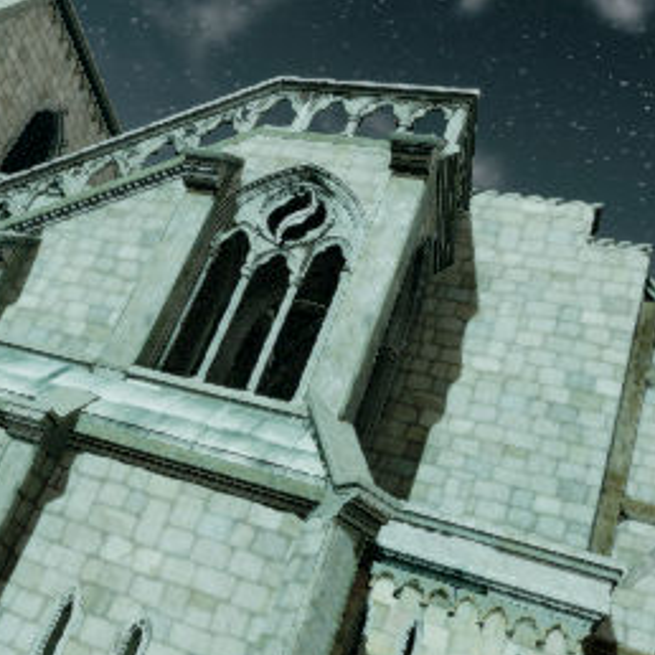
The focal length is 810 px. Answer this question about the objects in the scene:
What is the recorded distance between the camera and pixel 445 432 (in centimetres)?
1414

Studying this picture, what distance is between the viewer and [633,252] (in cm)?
1589

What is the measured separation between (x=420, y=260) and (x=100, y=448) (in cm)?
721

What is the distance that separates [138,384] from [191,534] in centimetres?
287

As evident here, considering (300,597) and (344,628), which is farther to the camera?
(344,628)

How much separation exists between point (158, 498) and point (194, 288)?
423cm

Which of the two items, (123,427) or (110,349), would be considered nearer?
(123,427)

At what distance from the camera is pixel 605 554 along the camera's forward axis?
13239 mm

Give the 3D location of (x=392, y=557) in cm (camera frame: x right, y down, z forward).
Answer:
(92, 351, 1244)

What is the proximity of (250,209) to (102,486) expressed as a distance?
5.79 metres

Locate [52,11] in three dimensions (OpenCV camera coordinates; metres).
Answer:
(-7.41, -8.39, 21.53)

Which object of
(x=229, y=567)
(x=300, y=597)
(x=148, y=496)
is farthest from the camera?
(x=148, y=496)

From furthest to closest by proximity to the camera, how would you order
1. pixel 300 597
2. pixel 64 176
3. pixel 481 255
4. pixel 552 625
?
1. pixel 481 255
2. pixel 64 176
3. pixel 552 625
4. pixel 300 597

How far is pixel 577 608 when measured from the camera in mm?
11782

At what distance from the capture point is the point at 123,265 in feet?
44.5

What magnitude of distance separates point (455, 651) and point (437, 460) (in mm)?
3191

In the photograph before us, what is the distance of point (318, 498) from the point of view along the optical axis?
31.3ft

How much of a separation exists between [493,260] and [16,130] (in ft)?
41.9

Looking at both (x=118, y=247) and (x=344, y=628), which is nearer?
(x=344, y=628)

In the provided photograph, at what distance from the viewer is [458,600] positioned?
12.1m

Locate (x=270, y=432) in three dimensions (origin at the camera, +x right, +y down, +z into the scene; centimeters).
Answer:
(-79, 141, 1066)

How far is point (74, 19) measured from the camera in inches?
869

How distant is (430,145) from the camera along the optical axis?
13.2 meters
